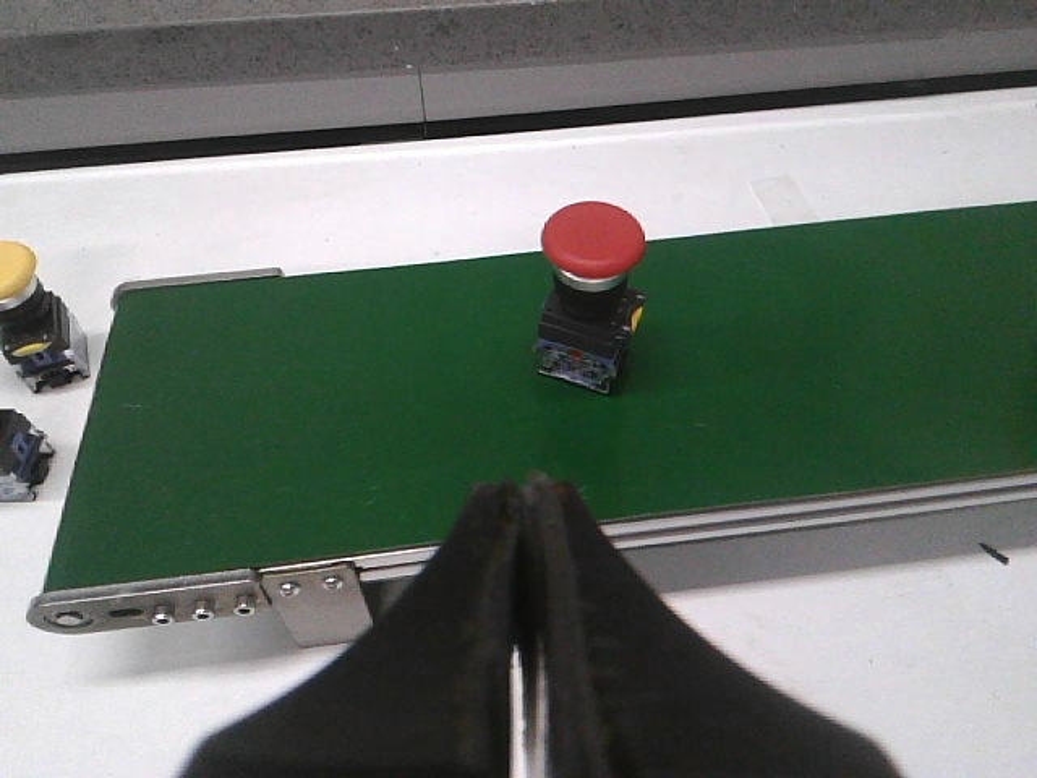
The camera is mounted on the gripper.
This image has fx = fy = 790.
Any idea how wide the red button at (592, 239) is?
1.4 in
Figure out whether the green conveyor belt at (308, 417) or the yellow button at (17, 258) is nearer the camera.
the green conveyor belt
